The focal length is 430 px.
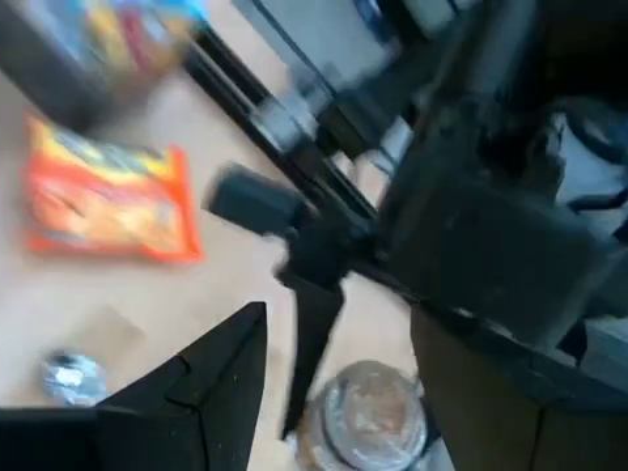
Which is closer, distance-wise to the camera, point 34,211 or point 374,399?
point 374,399

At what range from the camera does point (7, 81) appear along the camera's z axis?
365mm

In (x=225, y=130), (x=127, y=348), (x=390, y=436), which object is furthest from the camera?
(x=225, y=130)

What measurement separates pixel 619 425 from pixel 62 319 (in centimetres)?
36.7

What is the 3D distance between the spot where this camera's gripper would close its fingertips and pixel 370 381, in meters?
0.060

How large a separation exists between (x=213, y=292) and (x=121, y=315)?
0.313 ft

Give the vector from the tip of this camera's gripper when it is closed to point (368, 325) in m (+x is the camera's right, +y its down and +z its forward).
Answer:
(0.065, 0.099, 0.456)

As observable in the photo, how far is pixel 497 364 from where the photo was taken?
7.0 centimetres

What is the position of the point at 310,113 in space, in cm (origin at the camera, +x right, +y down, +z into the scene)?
(-0.5, -17.3, 60.4)

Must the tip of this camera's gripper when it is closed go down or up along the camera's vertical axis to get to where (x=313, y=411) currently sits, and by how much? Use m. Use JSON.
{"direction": "down", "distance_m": 0.048}

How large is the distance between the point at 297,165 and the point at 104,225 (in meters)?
0.271

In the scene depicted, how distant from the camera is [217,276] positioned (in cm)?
43.6

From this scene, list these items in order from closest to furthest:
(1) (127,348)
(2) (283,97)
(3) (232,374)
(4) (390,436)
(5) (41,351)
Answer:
(3) (232,374), (4) (390,436), (5) (41,351), (1) (127,348), (2) (283,97)

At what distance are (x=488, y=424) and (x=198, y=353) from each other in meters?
0.051

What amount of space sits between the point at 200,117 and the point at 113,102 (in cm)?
14.4

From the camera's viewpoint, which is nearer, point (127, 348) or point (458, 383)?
point (458, 383)

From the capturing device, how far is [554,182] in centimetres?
15.1

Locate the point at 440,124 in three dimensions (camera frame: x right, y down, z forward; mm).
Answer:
(48, -42, 163)

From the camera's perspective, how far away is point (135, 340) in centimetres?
35.7

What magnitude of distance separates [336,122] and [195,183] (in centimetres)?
18.5

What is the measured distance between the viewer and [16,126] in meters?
0.357

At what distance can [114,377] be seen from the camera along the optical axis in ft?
1.101

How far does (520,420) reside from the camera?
64mm

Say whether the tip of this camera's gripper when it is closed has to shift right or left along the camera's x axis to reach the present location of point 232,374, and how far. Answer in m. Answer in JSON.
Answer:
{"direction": "left", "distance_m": 0.020}

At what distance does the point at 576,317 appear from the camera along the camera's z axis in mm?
108

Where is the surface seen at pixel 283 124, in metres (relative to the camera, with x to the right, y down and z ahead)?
(-0.041, -0.146, 0.560)

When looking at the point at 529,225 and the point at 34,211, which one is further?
the point at 34,211
